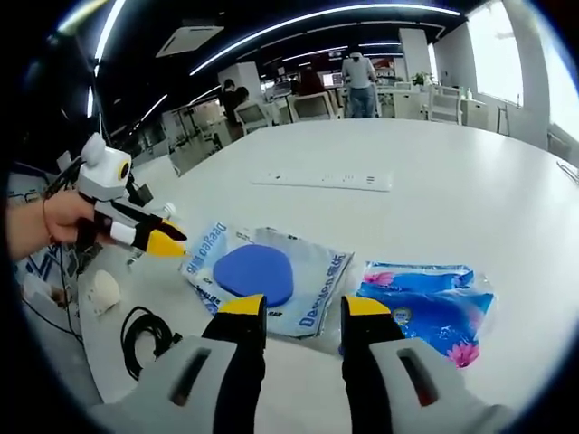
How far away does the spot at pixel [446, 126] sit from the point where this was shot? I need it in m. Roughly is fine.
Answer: approx. 0.54m
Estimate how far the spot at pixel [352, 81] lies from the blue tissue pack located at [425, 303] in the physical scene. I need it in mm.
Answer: approx. 2724mm
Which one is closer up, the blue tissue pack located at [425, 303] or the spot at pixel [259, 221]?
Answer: the blue tissue pack located at [425, 303]
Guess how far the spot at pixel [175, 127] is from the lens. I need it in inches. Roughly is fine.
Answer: approx. 162in
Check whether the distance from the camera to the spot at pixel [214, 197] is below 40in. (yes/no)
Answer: yes
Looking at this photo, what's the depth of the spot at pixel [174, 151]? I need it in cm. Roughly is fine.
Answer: approx. 411cm
